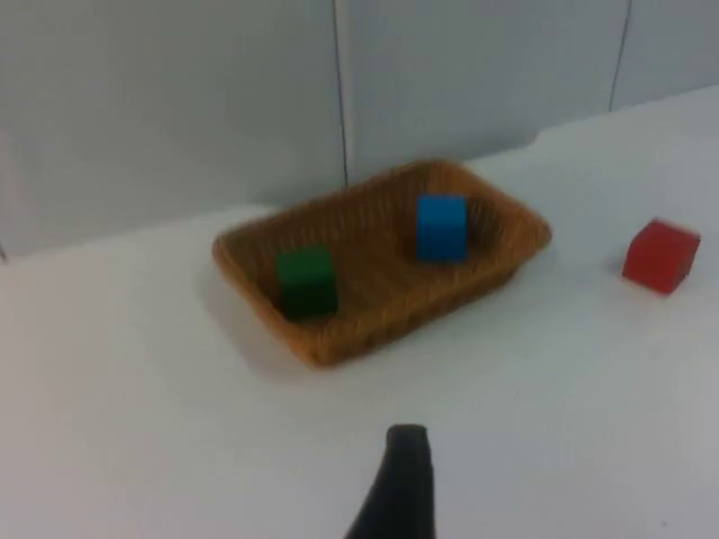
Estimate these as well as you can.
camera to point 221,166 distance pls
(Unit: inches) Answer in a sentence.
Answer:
In this image, the depth of point 221,166 is roughly 30.9 inches.
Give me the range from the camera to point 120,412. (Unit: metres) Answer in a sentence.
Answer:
The distance from the camera to point 120,412 is 0.579 metres.
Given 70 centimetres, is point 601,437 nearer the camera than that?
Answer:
Yes
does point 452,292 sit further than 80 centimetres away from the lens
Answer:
No
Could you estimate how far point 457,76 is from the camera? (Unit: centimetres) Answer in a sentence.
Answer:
The estimated depth of point 457,76 from the camera is 84.2 centimetres.
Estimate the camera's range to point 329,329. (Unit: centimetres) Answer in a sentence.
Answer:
Relative to the camera, point 329,329 sits at a depth of 55.2 centimetres.
